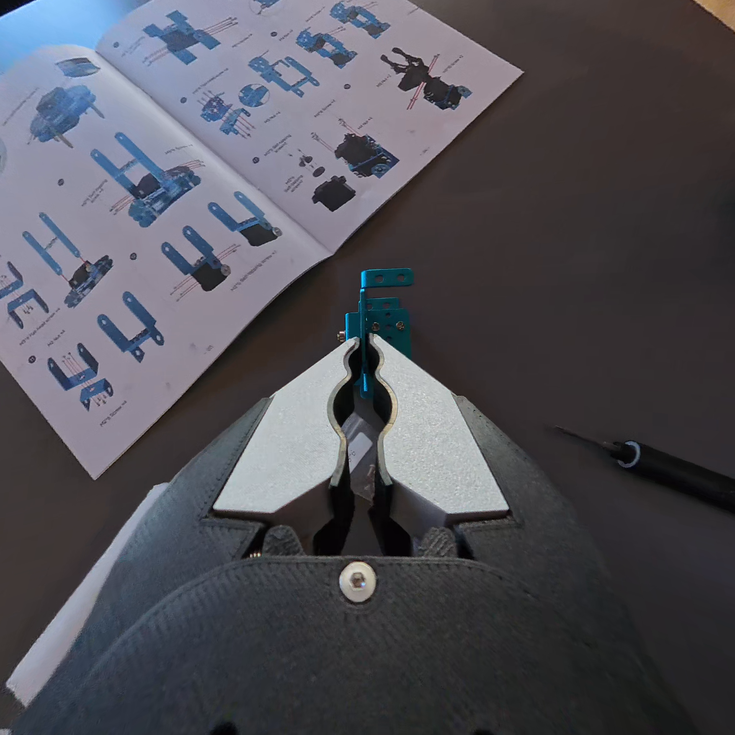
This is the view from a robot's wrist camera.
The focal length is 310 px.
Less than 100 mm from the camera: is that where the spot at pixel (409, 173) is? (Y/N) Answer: N
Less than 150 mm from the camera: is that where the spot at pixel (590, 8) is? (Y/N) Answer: N
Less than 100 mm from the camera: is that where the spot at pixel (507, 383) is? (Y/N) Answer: N
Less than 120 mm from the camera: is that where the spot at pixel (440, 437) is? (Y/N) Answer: Y
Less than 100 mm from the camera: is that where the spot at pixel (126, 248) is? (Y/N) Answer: N
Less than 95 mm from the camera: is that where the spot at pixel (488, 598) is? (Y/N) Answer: Y
